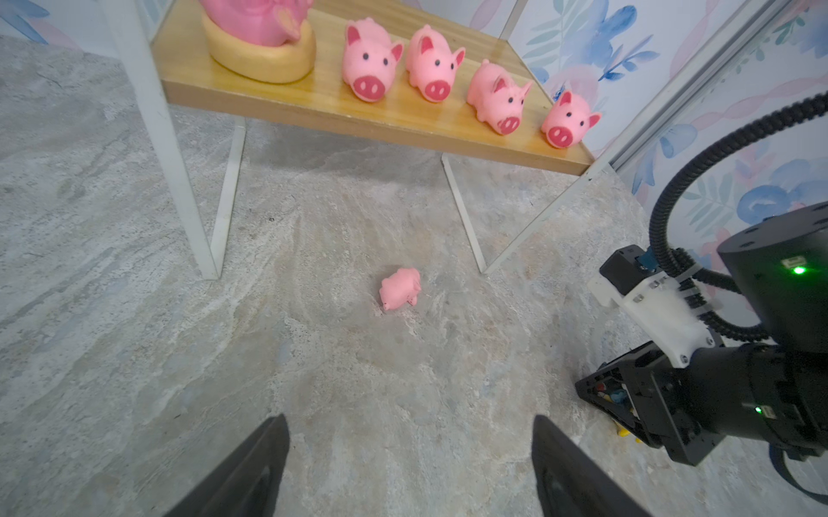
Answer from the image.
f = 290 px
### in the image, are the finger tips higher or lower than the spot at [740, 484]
higher

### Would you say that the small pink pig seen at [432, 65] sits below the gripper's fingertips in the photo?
no

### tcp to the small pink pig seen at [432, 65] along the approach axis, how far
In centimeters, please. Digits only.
15

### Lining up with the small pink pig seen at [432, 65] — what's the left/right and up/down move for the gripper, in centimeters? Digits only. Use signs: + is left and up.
-2, +11

